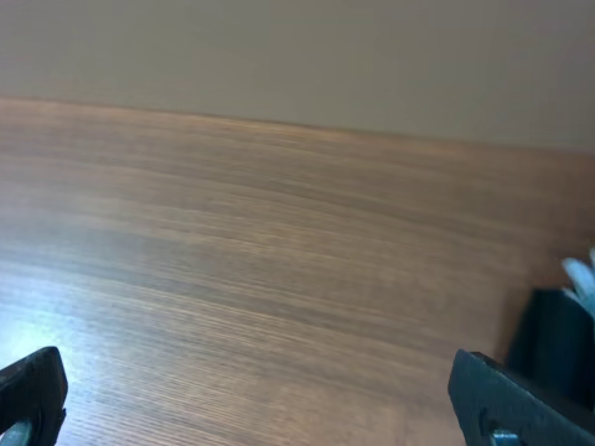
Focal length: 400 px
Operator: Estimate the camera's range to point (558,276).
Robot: approximately 37 cm
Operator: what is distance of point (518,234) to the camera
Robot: approximately 39 cm
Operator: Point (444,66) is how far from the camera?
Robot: approximately 38 cm
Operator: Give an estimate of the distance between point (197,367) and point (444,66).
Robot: approximately 34 cm
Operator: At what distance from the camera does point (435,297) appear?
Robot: approximately 35 cm
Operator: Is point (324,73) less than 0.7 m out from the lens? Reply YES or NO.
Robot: YES
